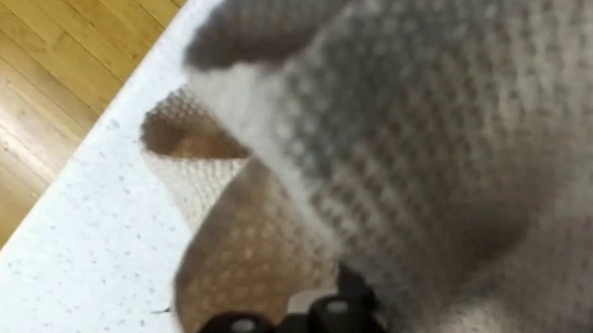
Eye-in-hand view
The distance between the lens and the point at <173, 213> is 10.4 inches.
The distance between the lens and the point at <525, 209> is 4.8 inches.
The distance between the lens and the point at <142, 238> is 10.9 inches.
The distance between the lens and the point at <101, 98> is 59.2 inches.
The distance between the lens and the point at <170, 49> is 8.9 inches.
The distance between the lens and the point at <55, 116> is 62.1 inches.
